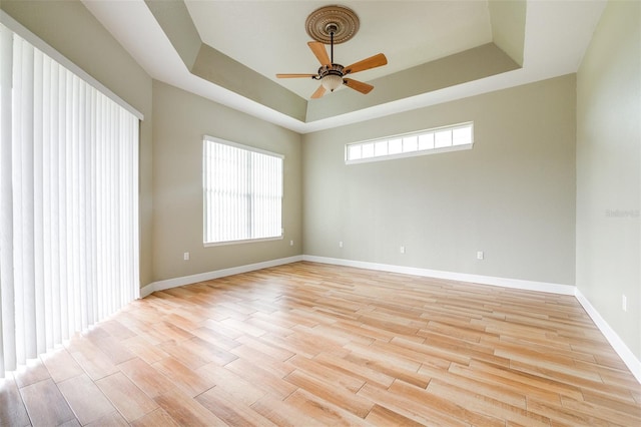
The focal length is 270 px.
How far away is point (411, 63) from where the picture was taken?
4.07 metres

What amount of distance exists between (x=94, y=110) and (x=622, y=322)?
4.86 meters

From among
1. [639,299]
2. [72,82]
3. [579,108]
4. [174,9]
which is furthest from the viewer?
[579,108]

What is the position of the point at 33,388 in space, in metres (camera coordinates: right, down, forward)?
(-1.74, 1.06, 1.61)

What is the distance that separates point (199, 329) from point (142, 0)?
2993mm

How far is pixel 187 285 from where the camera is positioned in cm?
402

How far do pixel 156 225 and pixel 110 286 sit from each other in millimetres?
1118

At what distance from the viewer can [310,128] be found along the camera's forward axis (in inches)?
232

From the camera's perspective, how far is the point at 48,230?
79.0 inches

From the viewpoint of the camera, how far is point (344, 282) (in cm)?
425

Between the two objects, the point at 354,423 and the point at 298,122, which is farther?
the point at 298,122

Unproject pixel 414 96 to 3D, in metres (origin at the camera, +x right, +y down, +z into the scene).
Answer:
(1.49, -1.86, 4.23)

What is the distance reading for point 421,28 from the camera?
10.8 ft

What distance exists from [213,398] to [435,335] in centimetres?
184

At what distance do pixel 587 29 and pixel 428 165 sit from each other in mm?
2332

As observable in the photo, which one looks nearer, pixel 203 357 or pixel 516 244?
pixel 203 357

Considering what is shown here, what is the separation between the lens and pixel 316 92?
3695 mm

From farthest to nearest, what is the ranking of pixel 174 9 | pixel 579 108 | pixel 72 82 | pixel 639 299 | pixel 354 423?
pixel 579 108, pixel 174 9, pixel 72 82, pixel 639 299, pixel 354 423

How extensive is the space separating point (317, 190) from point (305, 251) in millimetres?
1440

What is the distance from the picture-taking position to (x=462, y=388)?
5.36 feet

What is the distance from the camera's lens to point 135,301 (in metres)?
3.26

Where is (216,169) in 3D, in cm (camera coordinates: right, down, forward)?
(-177, -74, 453)

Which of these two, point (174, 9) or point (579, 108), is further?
point (579, 108)
